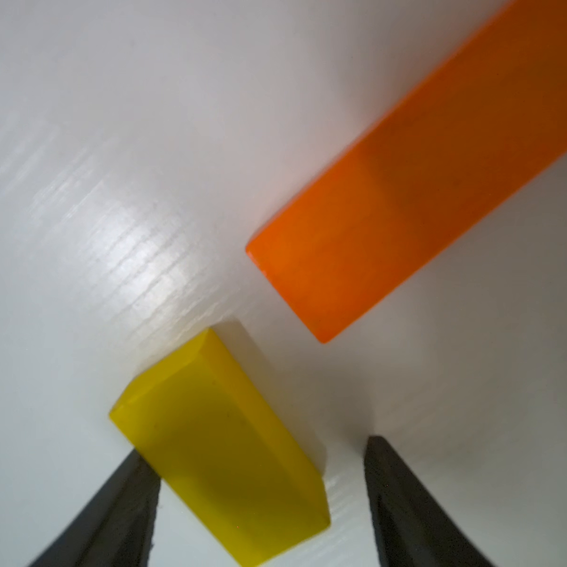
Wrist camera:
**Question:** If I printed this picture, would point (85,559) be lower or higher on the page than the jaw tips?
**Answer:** Lower.

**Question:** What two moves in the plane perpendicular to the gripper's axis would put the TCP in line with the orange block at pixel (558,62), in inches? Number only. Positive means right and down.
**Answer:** (+2.2, -3.8)

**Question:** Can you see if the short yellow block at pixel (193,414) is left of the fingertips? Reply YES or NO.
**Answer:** YES.

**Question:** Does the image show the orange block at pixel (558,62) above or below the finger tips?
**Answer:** Above.

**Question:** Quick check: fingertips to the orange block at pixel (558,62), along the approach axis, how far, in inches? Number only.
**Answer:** 0.4

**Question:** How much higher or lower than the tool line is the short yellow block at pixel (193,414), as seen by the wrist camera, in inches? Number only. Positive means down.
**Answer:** -1.1

